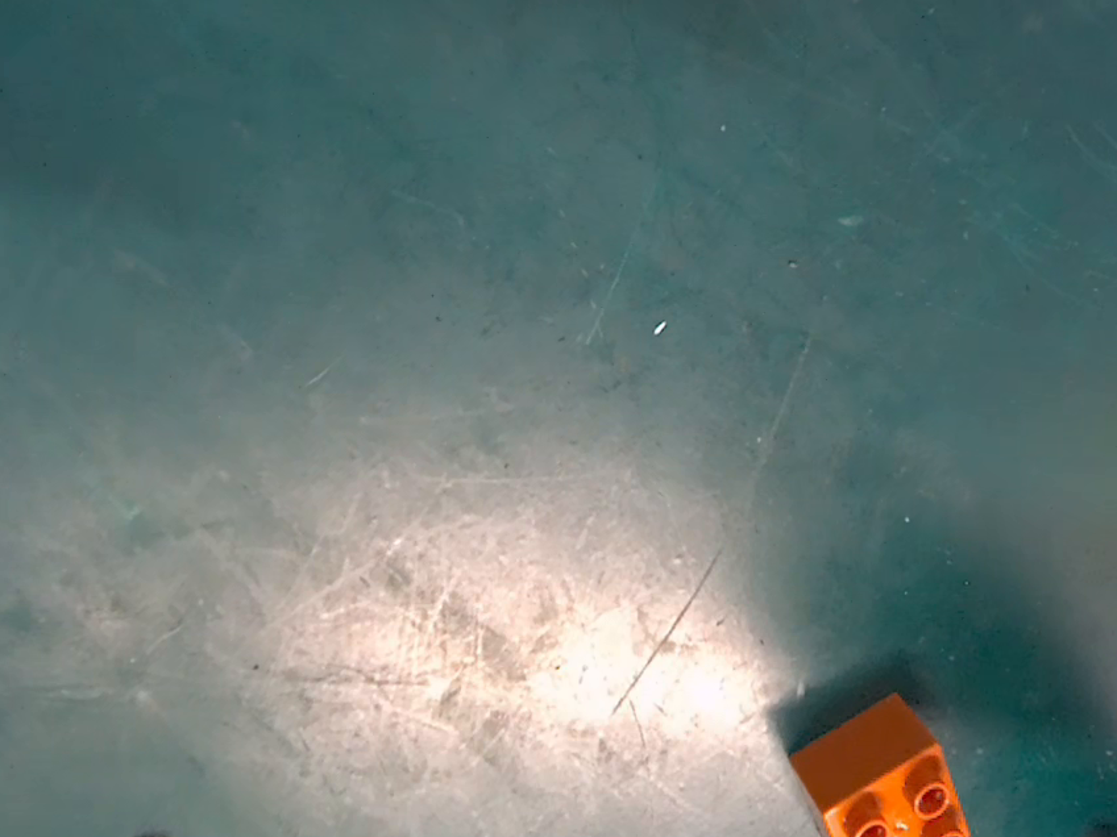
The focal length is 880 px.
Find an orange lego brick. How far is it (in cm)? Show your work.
Pixel: (873, 774)
Edges: (826, 831), (946, 771)
Apparent size = √((946 - 826)² + (831 - 771)²) = 134 px
Physical size ≈ 3.1 cm
Depth = focal length × physical size / apparent size = 880 × 3.1 / 134 = 20.4 cm
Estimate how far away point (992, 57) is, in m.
0.181
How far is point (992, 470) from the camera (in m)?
0.211
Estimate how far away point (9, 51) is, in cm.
14.0
